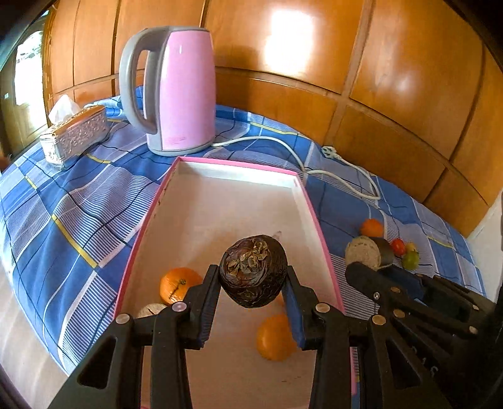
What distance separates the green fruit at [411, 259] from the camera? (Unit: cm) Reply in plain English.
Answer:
The camera is separated from the green fruit at [411, 259] by 22.2 centimeters.
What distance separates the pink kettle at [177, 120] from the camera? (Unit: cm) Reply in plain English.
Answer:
The camera is separated from the pink kettle at [177, 120] by 27.3 centimeters.
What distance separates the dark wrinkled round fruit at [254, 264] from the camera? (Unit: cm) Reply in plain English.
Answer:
The camera is separated from the dark wrinkled round fruit at [254, 264] by 10.1 centimeters.
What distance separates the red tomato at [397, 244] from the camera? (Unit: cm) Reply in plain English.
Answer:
The camera is separated from the red tomato at [397, 244] by 24.5 centimeters.
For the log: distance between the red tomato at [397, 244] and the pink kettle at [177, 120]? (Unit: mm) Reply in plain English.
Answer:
The actual distance between the red tomato at [397, 244] and the pink kettle at [177, 120] is close to 415 millimeters.
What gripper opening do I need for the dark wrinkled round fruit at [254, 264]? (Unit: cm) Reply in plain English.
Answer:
A gripper closing on the dark wrinkled round fruit at [254, 264] needs an opening of about 3.8 centimeters.
